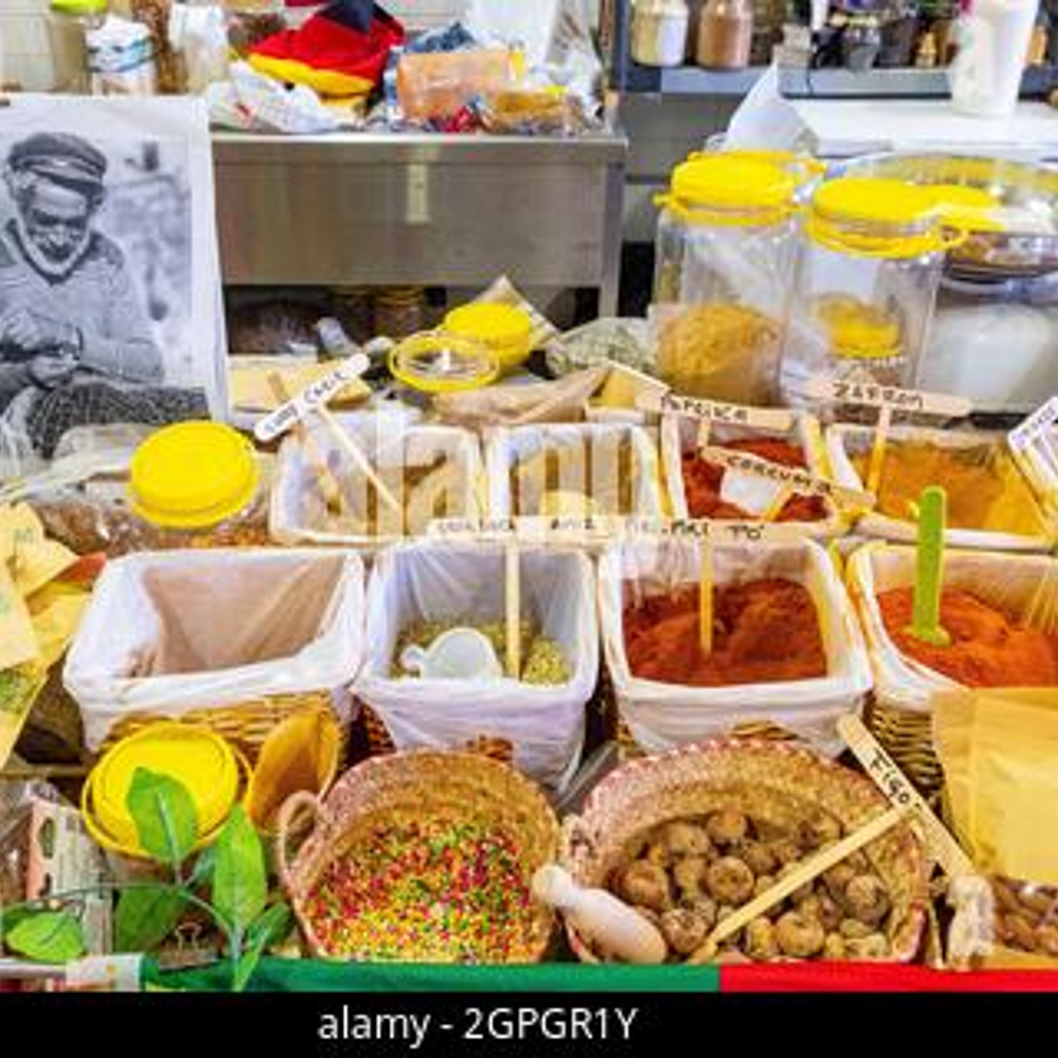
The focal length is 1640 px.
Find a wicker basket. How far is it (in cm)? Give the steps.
Pixel: (758, 795)
Edges: (590, 795), (917, 841)
Apparent size = sqrt((917 - 590)**2 + (841 - 795)**2) = 330 px
Physical size ~ 27.1 cm
Distance from the camera = focal length * physical size / apparent size = 1640 * 27.1 / 330 = 134.7 cm
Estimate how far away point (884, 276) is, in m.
1.746
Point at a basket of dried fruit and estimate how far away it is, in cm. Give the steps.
Pixel: (745, 851)
Edges: (570, 818), (927, 891)
Apparent size = sqrt((927 - 570)**2 + (891 - 818)**2) = 364 px
Physical size ~ 29.5 cm
Distance from the camera = focal length * physical size / apparent size = 1640 * 29.5 / 364 = 132.9 cm
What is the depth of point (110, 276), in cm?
165.4
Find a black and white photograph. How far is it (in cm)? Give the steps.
Pixel: (51, 282)
Edges: (51, 107), (51, 477)
Apparent size = 477 - 107 = 370 px
Physical size ~ 37.4 cm
Distance from the camera = focal length * physical size / apparent size = 1640 * 37.4 / 370 = 165.8 cm
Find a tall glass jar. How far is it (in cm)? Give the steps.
Pixel: (725, 272)
Edges: (712, 398), (738, 153)
Apparent size = sqrt((738 - 712)**2 + (398 - 153)**2) = 246 px
Physical size ~ 26.4 cm
Distance from the camera = focal length * physical size / apparent size = 1640 * 26.4 / 246 = 176.0 cm
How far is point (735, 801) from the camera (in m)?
1.361
